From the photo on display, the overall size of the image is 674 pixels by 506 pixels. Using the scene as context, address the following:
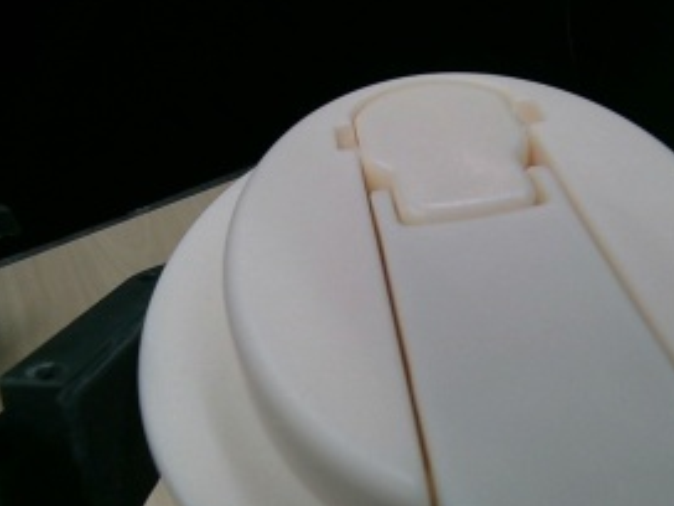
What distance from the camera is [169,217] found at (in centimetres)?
56.5

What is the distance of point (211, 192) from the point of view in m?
0.590

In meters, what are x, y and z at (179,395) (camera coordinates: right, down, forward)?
(-0.019, 0.018, 0.071)

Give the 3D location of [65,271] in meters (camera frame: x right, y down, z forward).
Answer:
(-0.244, 0.016, 0.522)

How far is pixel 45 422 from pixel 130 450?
0.014 meters

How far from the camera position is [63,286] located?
509 mm

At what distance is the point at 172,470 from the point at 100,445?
1.4 cm

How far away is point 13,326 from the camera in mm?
481

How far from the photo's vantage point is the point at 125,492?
3.13 inches

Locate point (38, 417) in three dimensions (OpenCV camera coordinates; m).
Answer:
(-0.036, 0.020, 0.070)

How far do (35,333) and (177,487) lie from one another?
18.44 inches

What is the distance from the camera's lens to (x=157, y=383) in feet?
0.239

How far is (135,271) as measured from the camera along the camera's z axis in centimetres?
51.5

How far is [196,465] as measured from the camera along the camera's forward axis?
0.215 feet

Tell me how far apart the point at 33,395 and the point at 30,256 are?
0.533 m

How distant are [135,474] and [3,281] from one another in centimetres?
50.9

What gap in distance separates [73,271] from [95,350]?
491mm

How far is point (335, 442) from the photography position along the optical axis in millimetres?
53
